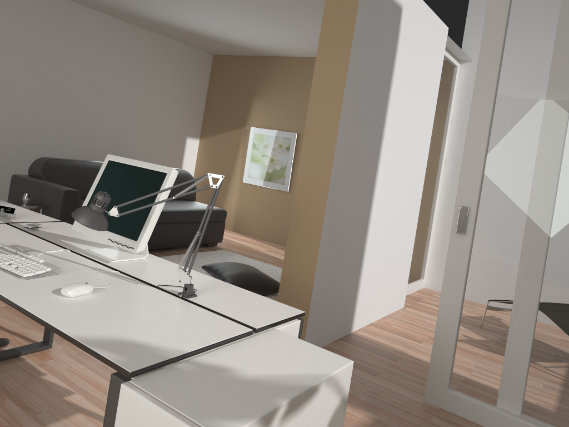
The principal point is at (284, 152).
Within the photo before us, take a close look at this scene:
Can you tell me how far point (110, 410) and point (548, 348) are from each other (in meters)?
2.22

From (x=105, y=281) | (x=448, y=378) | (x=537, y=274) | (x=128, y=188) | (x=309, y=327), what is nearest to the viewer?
(x=105, y=281)

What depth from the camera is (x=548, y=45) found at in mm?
2605

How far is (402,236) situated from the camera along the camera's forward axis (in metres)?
4.35

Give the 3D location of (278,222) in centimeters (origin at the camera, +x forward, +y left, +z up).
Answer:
(679, 9, -96)

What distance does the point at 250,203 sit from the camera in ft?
23.2

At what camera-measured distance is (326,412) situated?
1370mm

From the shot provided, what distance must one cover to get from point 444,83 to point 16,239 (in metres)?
4.39

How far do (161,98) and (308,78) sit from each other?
212 cm

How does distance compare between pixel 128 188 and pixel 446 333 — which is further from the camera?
pixel 446 333

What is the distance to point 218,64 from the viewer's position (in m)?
7.67

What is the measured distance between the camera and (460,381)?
2698 millimetres

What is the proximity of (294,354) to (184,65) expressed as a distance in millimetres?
6323

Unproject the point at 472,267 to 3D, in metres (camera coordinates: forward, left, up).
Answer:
(2.72, -1.04, -0.63)

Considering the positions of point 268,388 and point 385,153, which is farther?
point 385,153

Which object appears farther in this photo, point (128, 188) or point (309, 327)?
point (309, 327)

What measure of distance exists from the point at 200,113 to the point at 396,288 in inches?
175

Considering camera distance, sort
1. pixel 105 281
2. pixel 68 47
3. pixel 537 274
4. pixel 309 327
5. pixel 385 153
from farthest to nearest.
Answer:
pixel 68 47, pixel 385 153, pixel 309 327, pixel 537 274, pixel 105 281

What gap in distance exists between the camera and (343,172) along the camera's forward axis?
10.7ft

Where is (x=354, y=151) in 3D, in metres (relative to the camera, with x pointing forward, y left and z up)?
(3.35, -0.48, 0.01)

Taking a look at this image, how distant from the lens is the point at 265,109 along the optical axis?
7080mm

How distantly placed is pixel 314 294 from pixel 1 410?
177 centimetres

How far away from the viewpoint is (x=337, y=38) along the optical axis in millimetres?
3185
